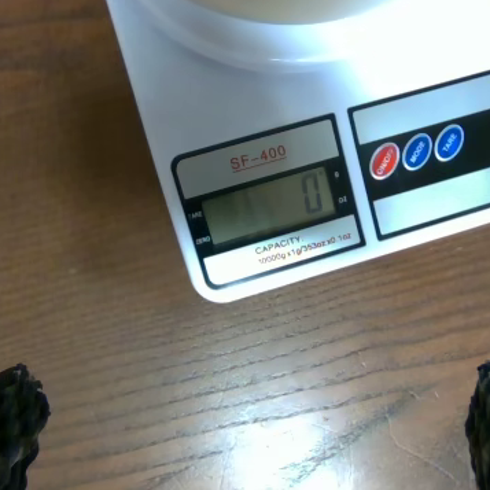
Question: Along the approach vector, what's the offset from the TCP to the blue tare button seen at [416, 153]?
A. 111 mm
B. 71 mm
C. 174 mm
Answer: A

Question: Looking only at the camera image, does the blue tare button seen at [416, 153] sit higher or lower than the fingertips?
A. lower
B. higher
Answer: B

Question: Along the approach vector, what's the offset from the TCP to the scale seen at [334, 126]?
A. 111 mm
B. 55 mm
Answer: A

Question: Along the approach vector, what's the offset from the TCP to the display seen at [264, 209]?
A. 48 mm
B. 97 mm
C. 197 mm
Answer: B

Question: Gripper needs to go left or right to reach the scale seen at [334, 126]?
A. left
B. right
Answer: B

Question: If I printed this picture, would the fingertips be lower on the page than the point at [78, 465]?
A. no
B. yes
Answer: A

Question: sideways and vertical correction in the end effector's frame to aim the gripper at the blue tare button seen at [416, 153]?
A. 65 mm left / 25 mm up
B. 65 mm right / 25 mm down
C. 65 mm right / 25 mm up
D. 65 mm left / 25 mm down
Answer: C

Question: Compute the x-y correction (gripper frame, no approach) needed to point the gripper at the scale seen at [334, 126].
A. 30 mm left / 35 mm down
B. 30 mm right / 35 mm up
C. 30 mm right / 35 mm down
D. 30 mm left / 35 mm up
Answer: B

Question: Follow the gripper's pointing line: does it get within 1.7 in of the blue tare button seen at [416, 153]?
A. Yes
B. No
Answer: B

